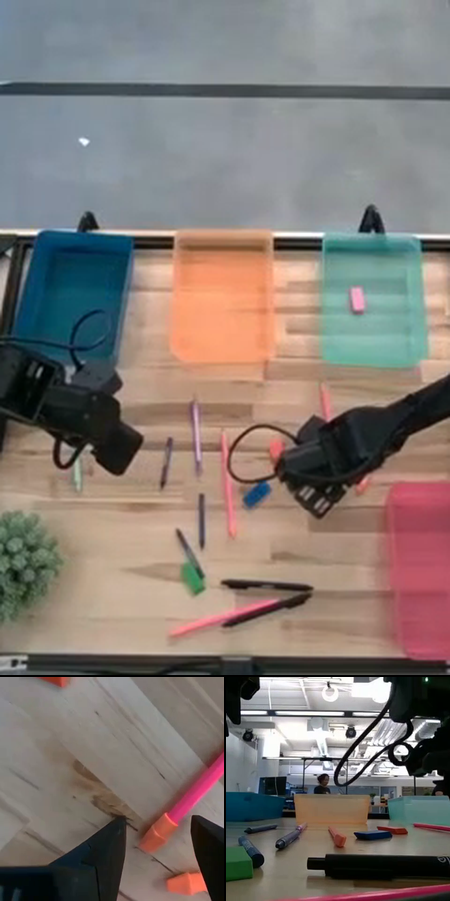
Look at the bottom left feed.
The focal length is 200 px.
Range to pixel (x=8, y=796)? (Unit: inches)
4.4 inches.
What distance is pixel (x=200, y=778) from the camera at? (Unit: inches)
3.9 inches.
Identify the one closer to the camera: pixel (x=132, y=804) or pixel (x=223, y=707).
Pixel (x=223, y=707).
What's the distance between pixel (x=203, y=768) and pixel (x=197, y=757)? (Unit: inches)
0.3 inches.
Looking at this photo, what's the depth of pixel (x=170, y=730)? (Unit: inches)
3.7 inches.
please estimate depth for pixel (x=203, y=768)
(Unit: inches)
3.9 inches.
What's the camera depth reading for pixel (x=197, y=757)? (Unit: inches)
3.8 inches.
